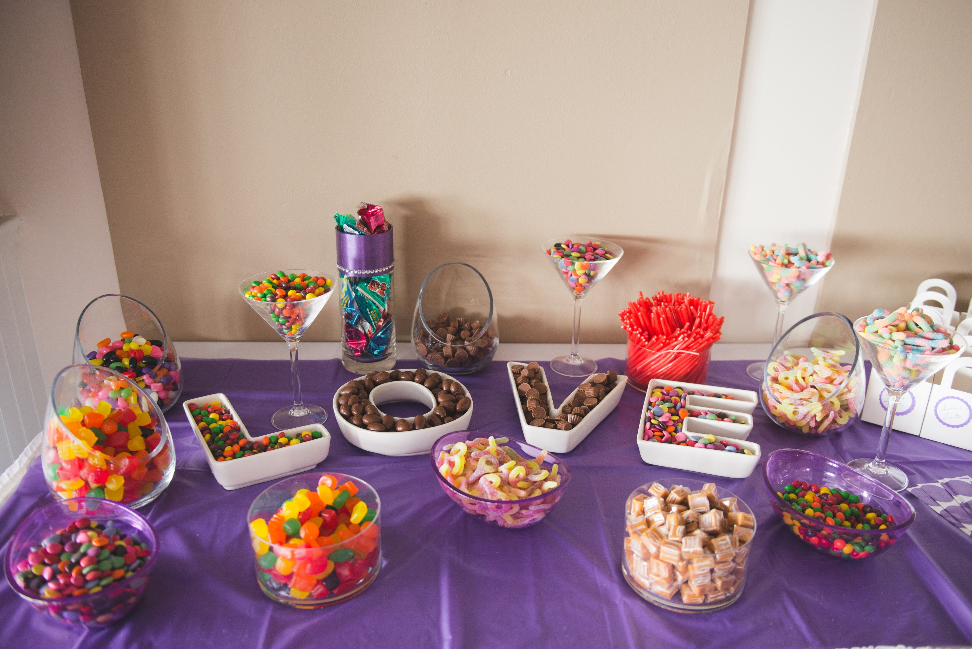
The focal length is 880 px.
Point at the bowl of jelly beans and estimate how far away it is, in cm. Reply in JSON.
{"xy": [835, 505], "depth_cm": 113.2}
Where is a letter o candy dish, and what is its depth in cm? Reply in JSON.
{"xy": [396, 428], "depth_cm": 127.4}
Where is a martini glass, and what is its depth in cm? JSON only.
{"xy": [896, 390], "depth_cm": 122.9}
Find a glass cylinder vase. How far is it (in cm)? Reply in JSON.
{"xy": [365, 300], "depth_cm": 147.3}
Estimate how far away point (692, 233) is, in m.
1.581
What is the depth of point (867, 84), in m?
1.498
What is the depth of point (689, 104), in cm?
148.7
